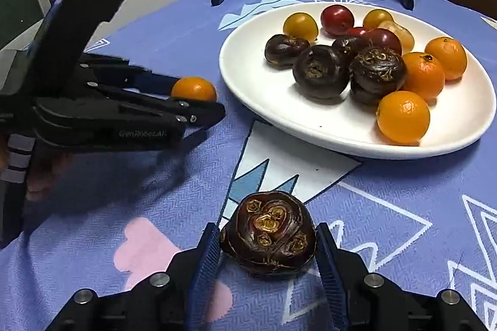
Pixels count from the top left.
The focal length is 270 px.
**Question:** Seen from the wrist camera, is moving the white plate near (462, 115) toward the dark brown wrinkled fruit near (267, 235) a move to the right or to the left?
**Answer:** left

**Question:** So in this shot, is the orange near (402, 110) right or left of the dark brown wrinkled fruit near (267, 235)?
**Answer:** right

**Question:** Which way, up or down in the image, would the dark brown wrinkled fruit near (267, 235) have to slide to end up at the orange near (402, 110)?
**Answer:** up

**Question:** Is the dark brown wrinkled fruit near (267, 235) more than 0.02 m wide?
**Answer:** yes

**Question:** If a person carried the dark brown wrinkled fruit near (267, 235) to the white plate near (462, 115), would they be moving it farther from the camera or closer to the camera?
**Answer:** farther

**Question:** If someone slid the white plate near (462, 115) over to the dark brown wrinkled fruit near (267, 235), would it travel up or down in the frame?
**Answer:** down

